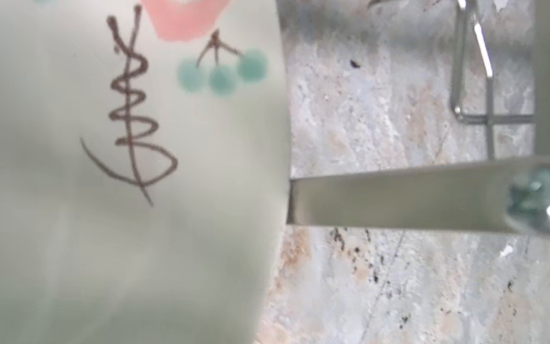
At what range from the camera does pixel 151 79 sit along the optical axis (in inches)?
4.43

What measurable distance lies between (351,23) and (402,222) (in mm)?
95

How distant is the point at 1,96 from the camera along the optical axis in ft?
0.311

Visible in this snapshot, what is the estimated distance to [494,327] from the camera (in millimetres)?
243

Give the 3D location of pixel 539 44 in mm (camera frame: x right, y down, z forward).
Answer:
(43, -19, 91)

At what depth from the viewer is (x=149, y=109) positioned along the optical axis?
0.113 metres

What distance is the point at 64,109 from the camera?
0.103m

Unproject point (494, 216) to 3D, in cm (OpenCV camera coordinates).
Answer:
(3.5, 0.7, 8.6)

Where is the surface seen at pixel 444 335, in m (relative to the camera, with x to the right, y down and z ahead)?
(0.071, 0.067, 0.216)

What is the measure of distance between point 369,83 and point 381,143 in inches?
0.84

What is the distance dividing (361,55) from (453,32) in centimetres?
5.8

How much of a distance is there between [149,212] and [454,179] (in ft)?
0.221

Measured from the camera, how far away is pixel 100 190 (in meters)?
0.109

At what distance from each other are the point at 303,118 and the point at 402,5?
66 mm

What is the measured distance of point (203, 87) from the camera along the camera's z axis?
0.118 metres

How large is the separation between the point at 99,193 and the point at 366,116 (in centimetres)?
10.8

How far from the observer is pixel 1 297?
3.73 inches

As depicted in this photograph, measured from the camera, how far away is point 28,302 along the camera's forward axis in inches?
3.86
